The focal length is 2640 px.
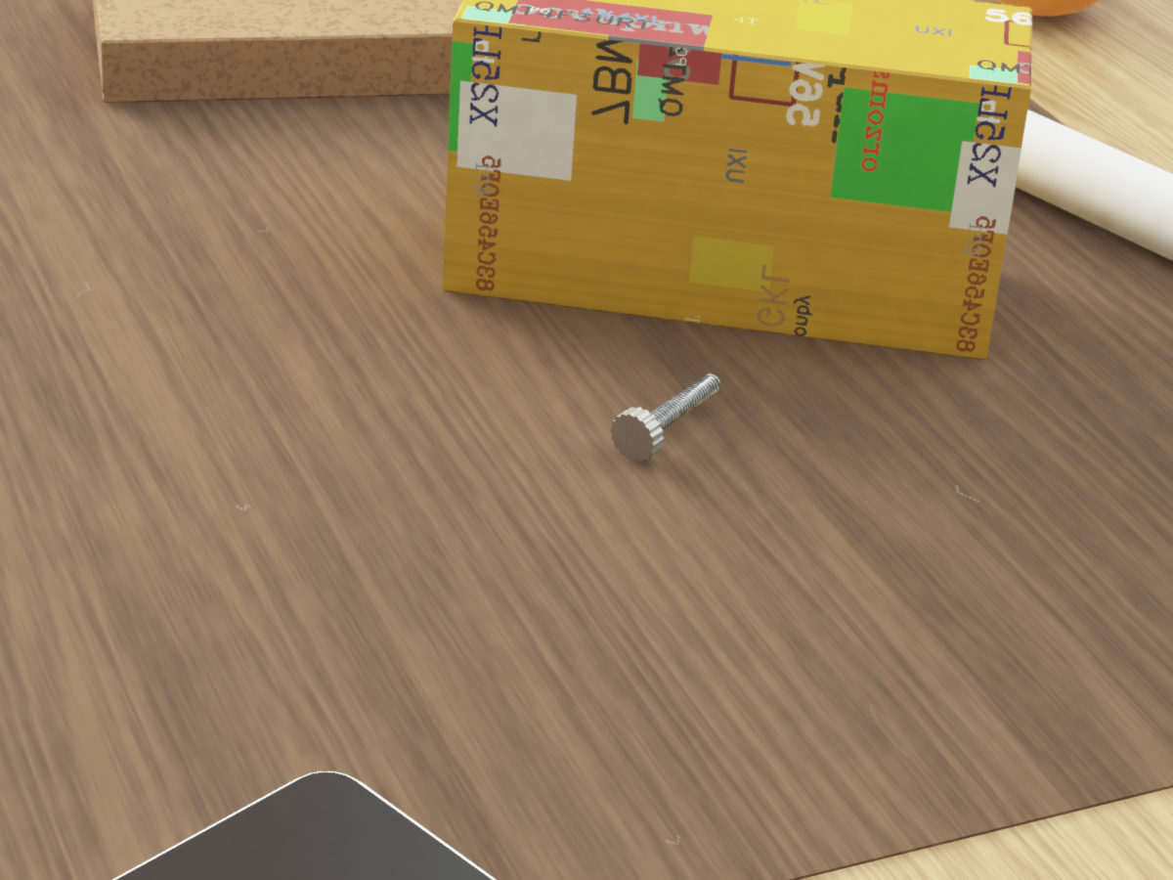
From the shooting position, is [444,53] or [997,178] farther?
[444,53]

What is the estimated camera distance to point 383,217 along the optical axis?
0.83 metres

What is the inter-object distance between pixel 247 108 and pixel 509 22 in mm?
175

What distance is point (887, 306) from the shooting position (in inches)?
30.47

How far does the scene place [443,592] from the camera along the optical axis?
0.66 meters

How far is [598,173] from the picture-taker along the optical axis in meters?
0.77

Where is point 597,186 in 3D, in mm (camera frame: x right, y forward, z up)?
(3, 767, 74)

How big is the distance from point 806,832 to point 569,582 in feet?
0.35

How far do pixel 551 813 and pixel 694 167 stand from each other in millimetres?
237

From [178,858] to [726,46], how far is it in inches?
11.80

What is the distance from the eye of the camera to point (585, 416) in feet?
2.42

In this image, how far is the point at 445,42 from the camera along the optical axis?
2.962ft

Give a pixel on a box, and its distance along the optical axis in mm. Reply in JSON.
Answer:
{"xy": [741, 161], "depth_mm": 757}

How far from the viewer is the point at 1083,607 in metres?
0.67

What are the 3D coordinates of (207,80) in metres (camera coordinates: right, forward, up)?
(-0.128, 0.893, 0.122)

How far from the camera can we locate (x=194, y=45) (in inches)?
34.86

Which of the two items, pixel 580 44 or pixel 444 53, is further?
pixel 444 53
